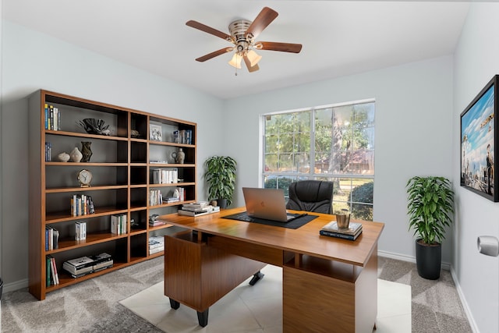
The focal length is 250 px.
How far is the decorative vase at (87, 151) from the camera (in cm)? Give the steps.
Endpoints: (86, 141), (87, 162)
True span ≈ 23.8 cm
Apparent span = √((87 − 86)² + (162 − 141)²) = 21 px
Distance = focal length × true span ÷ apparent span = 250 × 23.8 ÷ 21 = 283.3 cm
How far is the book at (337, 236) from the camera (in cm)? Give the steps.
Endpoints: (319, 234), (361, 233)
True span ≈ 26.9 cm
Apparent span = √((361 − 319)² + (234 − 233)²) = 42 px
Distance = focal length × true span ÷ apparent span = 250 × 26.9 ÷ 42 = 160.1 cm
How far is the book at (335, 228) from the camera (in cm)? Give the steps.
Endpoints: (323, 226), (360, 229)
True span ≈ 24.2 cm
Apparent span = √((360 − 323)² + (229 − 226)²) = 37 px
Distance = focal length × true span ÷ apparent span = 250 × 24.2 ÷ 37 = 163.5 cm
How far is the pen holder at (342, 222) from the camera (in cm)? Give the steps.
Endpoints: (342, 213), (342, 229)
True span ≈ 10.4 cm
Apparent span = 229 − 213 = 16 px
Distance = focal length × true span ÷ apparent span = 250 × 10.4 ÷ 16 = 162.5 cm
